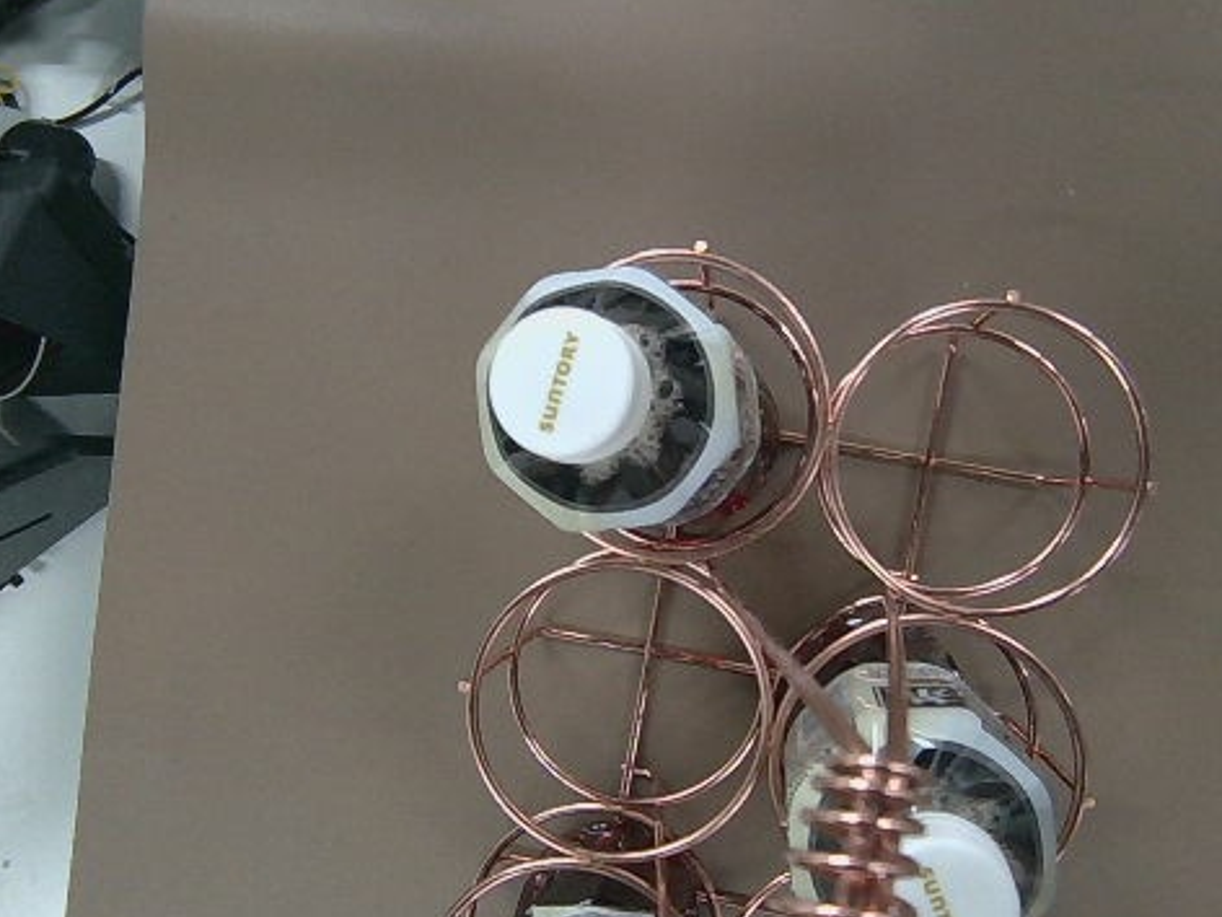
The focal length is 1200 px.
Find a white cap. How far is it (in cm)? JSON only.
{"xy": [570, 382], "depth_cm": 26.3}
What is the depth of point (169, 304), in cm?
46.5
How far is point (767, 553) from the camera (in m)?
0.45
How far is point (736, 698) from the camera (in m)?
0.45
